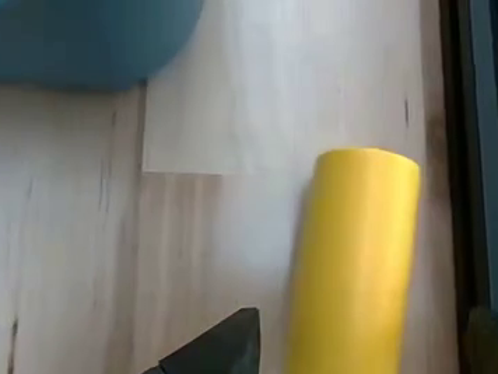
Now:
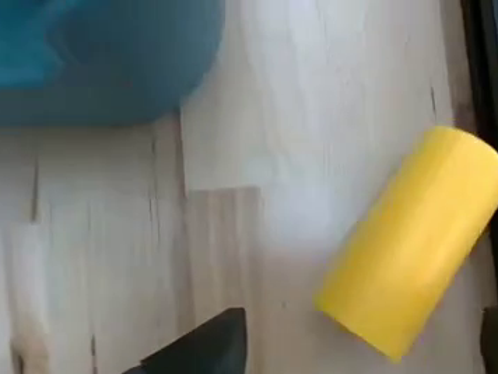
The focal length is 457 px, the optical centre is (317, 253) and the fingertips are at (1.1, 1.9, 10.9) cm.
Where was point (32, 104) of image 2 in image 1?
out of view
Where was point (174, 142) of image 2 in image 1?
[136, 117]
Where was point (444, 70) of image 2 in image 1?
[419, 82]
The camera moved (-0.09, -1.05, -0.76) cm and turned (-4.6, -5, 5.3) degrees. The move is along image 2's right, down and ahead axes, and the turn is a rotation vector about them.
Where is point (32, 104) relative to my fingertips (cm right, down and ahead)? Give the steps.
In image 1: out of view, so can't triangulate
Estimated depth ~ 10.4 cm
Right of the camera = (x - centre x) * depth / focal length = (32 - 317) * 10.4 / 457 = -6.5 cm
Down from the camera = (y - centre y) * depth / focal length = (104 - 253) * 10.4 / 457 = -3.4 cm
From the fingertips = (right, down, depth) - fingertips = (-6.5, -3.4, 10.4) - (1.1, 1.9, 10.9) = (-7.6, -5.3, -0.5) cm
Between the fingers? no
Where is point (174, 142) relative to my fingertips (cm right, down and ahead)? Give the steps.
In image 1: (136, 117)
Lens distortion: small
Corrected for the turn = (136, 117) rotated by (4.6, 5, -5.3) degrees = (163, 97)
Disparity in y = 97 - 142 = -45 px
Pixels from centre = 97 - 253 = -156 px
Depth = (focal length * move down - pixels from centre * move ahead) / disparity = (457 * (-1.05) - (-156) * (-0.76)) / (-45) = (-479.85 - 118.56) / (-45) = -598.41 / (-45) = 13.3 cm
Right of the camera = (x - centre x) * depth / focal length = (174 - 317) * 13.3 / 457 = -4.2 cm
Down from the camera = (y - centre y) * depth / focal length = (142 - 253) * 13.3 / 457 = -3.2 cm
From the fingertips = (right, down, depth) - fingertips = (-4.2, -3.2, 13.3) - (1.1, 1.9, 10.9) = (-5.3, -5.1, 2.4) cm
Between the fingers? no
